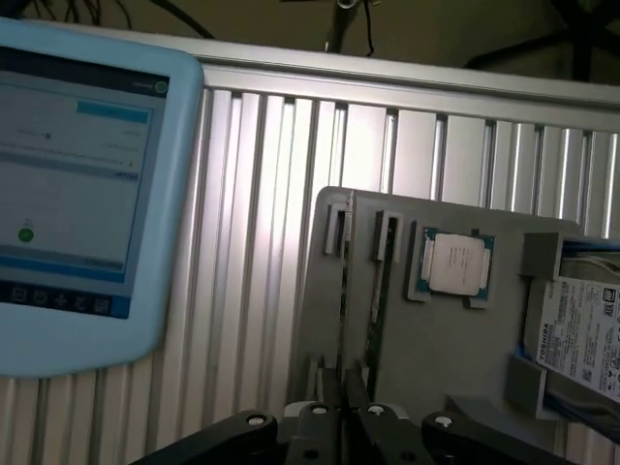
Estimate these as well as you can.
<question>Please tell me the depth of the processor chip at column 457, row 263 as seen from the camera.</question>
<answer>About 272 millimeters</answer>
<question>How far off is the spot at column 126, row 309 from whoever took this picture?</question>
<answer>About 249 millimeters</answer>
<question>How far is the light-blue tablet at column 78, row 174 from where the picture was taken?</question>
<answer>About 253 millimeters</answer>
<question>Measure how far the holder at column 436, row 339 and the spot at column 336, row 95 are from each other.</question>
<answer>About 200 millimeters</answer>
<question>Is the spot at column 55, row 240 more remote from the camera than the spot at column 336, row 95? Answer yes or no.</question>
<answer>No</answer>
